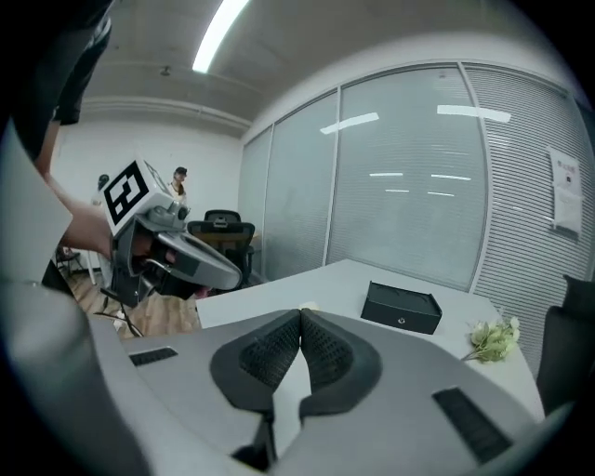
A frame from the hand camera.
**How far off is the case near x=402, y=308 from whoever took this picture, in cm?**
34.8 cm

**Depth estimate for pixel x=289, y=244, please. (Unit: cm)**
166.5 cm

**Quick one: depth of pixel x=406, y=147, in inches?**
29.0 in

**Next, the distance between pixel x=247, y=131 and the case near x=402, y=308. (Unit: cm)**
345.6 cm

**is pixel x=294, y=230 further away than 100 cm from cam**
yes

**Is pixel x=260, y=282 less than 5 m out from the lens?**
yes

